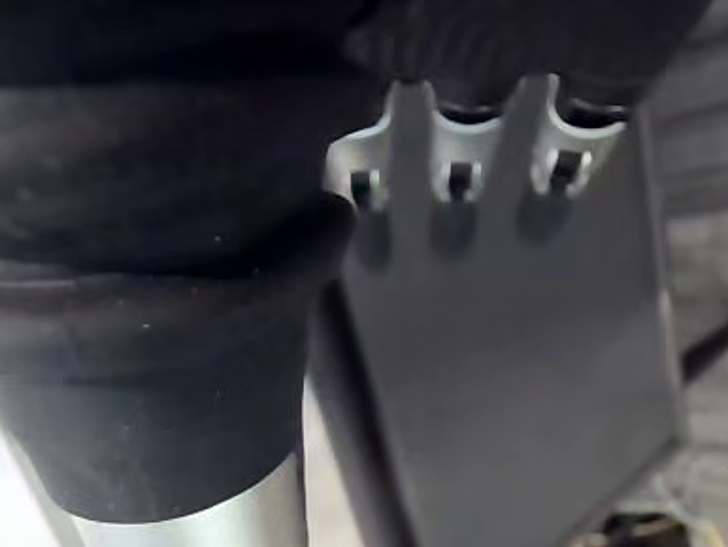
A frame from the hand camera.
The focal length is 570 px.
Q: Estimate depth: pixel x=229, y=493. (Unit: cm)
A: 6.2 cm
Q: Which has more distance from the camera: pixel x=617, y=372 or pixel x=698, y=193?
A: pixel x=698, y=193
Q: dist pixel x=681, y=272 to pixel x=180, y=23 in cm?
A: 76.8 cm
